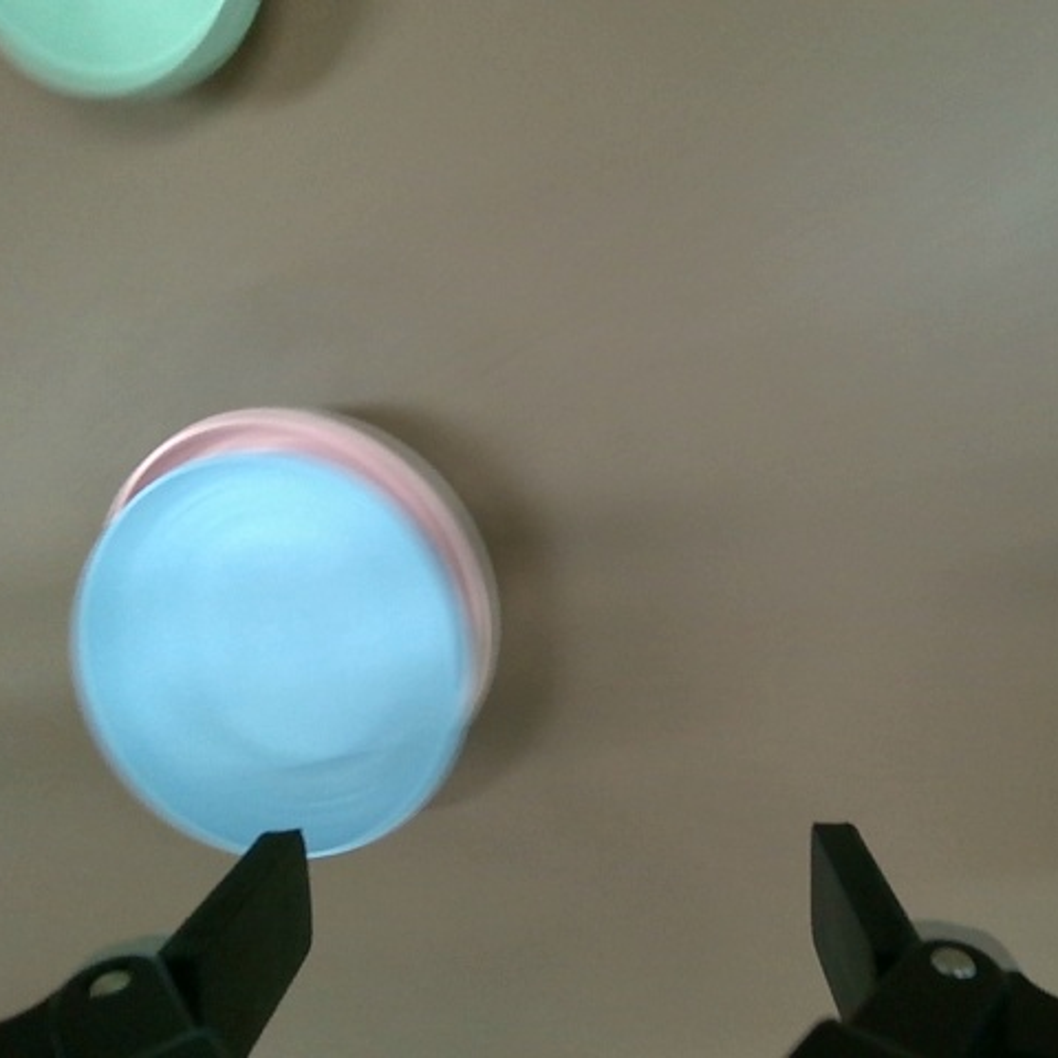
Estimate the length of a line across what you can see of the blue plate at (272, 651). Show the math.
True size ≈ 17.3 cm
Opposite edges: (74, 642), (470, 664)
Size in the image = √((470 - 74)² + (664 - 642)²) = 397 px
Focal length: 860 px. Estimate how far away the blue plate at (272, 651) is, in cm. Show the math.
Depth = focal length · true size / size in the image = 860 · 17.3 / 397 = 37.5 cm
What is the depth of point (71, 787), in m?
0.470
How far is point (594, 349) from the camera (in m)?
0.396
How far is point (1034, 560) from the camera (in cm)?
38.6
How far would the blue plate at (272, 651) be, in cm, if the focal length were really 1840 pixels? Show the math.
Depth = focal length · true size / size in the image = 1840 · 17.3 / 397 = 80.2 cm
